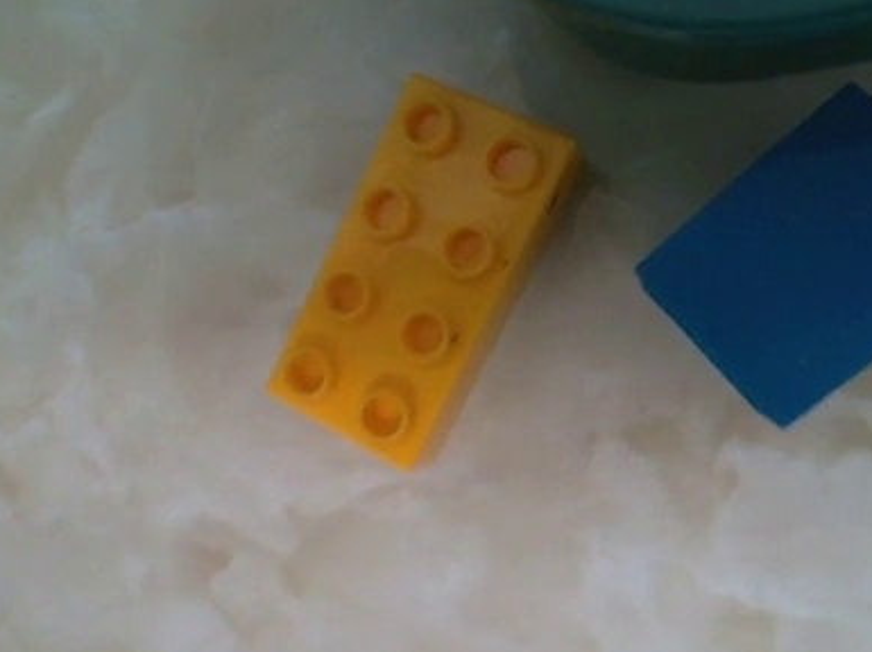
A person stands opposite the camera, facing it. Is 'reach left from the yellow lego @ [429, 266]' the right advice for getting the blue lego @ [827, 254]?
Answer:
yes
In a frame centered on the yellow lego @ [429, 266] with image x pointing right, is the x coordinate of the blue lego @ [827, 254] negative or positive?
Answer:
positive
